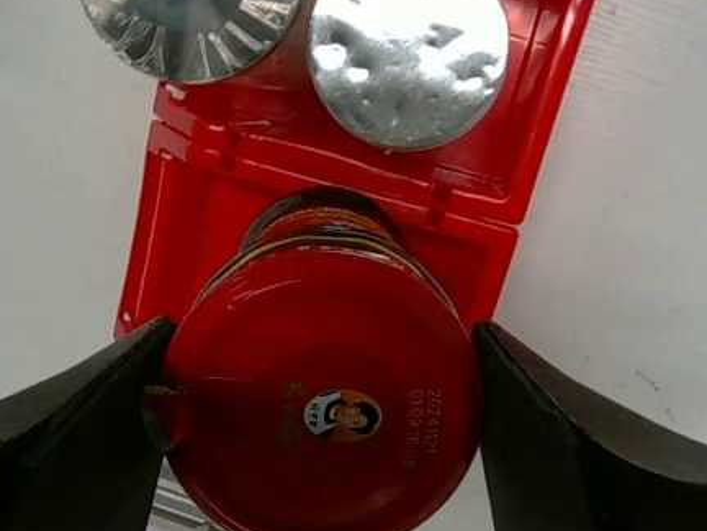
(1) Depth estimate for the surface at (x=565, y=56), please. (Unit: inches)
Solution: 9.6
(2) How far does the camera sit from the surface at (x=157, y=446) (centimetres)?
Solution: 11.9
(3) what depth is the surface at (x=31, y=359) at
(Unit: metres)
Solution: 0.387
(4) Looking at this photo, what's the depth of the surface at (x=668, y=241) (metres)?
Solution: 0.327
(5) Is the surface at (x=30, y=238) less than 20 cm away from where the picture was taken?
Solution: no
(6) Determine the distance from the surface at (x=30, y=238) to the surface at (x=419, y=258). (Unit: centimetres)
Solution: 23.6
